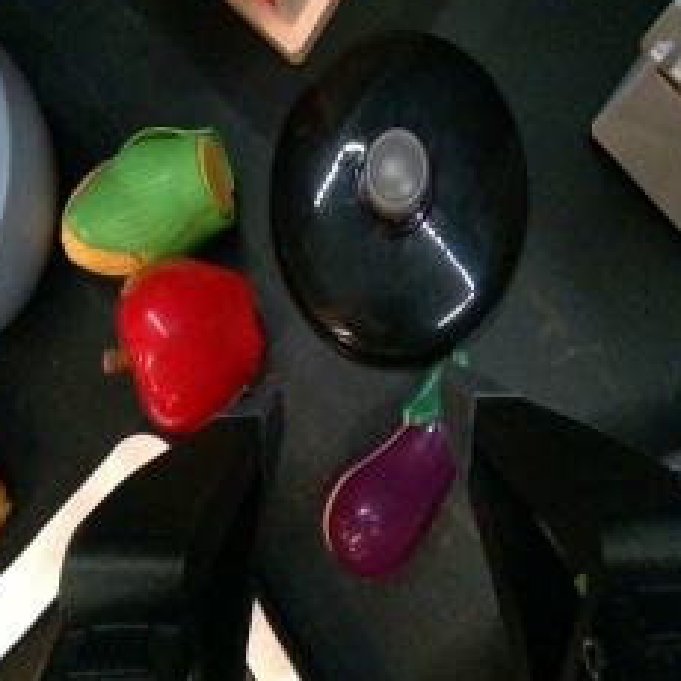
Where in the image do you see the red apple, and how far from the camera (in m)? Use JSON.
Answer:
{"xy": [188, 344], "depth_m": 0.181}

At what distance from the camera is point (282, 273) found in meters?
0.218

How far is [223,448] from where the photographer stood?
10.0 cm

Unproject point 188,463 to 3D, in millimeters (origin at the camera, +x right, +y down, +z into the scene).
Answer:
(-31, 19, 94)

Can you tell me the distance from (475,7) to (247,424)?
0.643 feet

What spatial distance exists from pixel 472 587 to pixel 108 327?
0.196 meters

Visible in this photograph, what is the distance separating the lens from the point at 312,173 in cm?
21.0

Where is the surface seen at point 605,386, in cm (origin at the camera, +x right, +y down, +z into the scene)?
(11.8, 1.5, 20.6)

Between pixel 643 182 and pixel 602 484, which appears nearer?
pixel 602 484

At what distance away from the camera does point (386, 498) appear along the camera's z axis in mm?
182

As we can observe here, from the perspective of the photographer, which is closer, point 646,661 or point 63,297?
point 646,661

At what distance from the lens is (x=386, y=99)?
0.209 metres

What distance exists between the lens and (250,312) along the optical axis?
0.650ft

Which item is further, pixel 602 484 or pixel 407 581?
pixel 407 581

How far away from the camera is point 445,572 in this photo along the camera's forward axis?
0.683 feet

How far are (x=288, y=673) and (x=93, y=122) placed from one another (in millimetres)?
219

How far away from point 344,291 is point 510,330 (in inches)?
3.02

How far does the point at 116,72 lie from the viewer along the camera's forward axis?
23.8 cm
